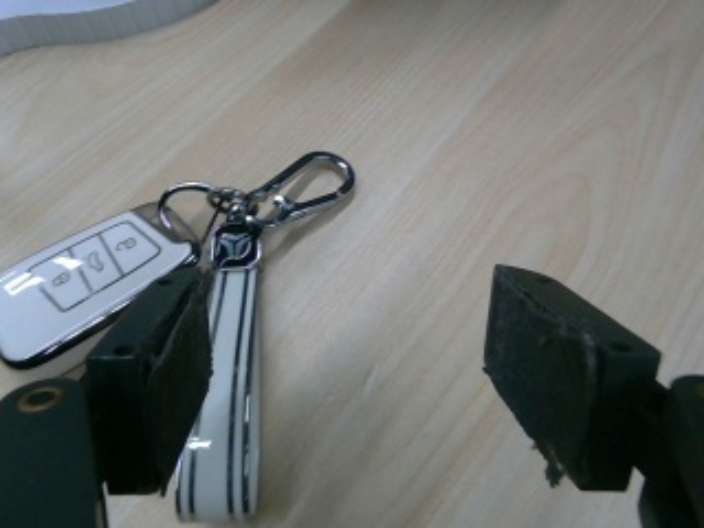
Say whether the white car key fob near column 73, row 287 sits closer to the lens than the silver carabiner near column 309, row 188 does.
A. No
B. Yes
B.
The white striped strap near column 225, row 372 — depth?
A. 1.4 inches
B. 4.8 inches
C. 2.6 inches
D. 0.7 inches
B.
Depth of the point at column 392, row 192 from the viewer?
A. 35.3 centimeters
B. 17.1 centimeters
B.
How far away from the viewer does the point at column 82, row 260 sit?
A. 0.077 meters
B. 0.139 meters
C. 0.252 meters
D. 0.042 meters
B.
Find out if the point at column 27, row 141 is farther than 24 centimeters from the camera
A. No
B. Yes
A.
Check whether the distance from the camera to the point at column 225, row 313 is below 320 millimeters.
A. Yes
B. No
A.
